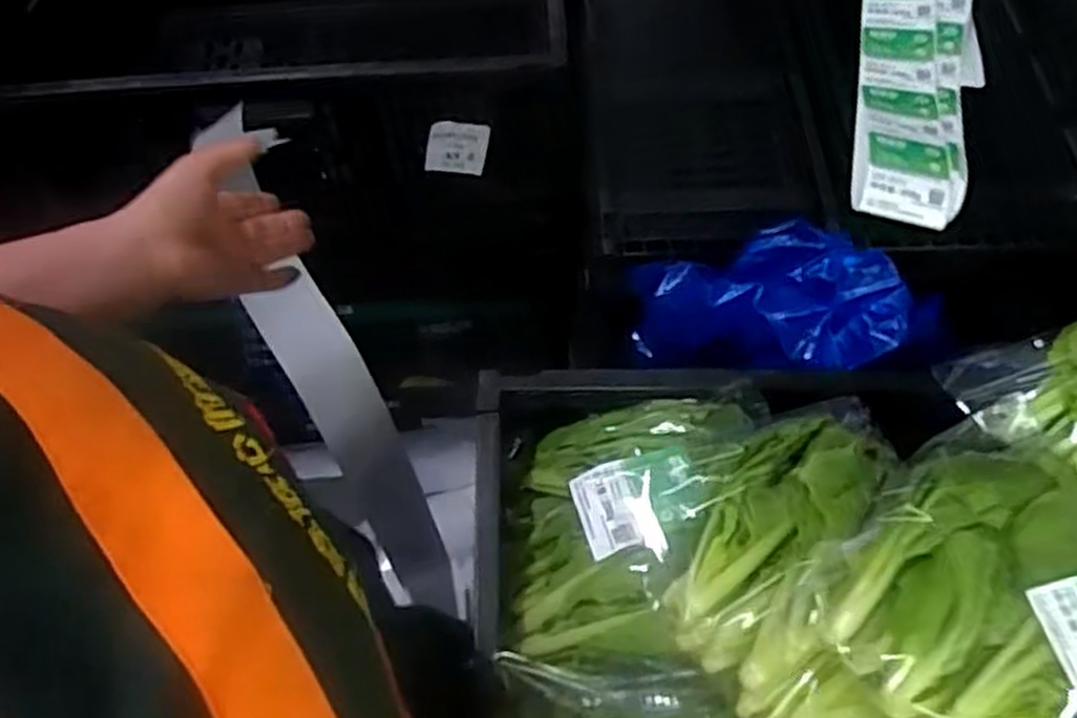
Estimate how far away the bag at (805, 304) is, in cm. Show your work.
Opposite edges: (637, 298), (938, 300)
Physical size ≈ 21.7 cm
Size in the image = √((938 - 637)² + (300 - 298)²) = 301 px
Focal length ≈ 840 px
Distance = focal length × physical size / size in the image = 840 × 21.7 / 301 = 60.6 cm
